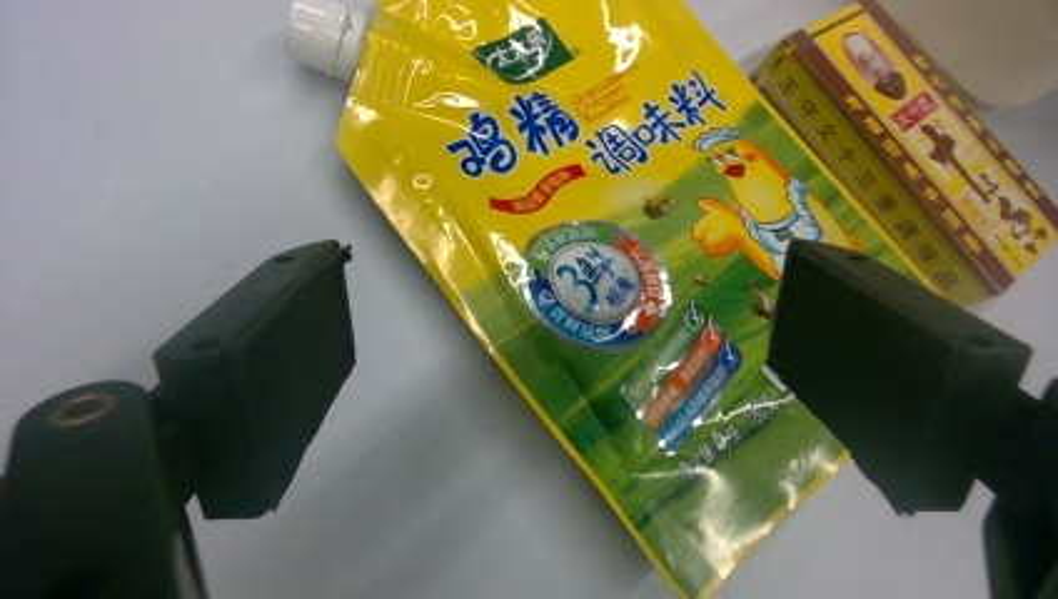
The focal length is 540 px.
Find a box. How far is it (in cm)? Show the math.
Pixel: (877, 108)
Edge pixels: (807, 30), (1019, 272)
Size in the image = sqrt((1019 - 807)^2 + (272 - 30)^2) = 322 px
Actual size: about 11.7 cm
Distance from the camera = focal length * actual size / size in the image = 540 * 11.7 / 322 = 19.6 cm
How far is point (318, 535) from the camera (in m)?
0.13
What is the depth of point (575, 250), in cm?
15.6
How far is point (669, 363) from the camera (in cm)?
14.4
